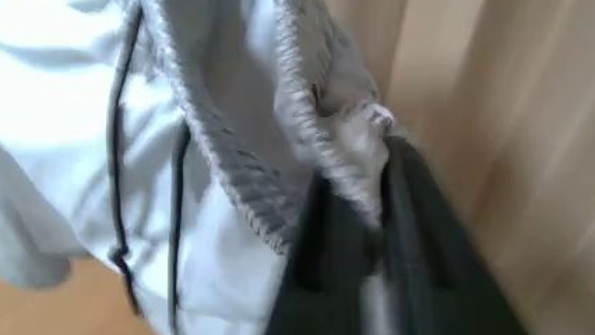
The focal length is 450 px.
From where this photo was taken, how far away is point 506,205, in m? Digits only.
0.689
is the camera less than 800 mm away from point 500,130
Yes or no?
Yes.
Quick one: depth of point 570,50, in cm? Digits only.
50.7
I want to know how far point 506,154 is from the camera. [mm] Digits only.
638
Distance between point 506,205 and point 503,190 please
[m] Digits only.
0.029
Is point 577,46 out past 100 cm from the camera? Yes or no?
No.
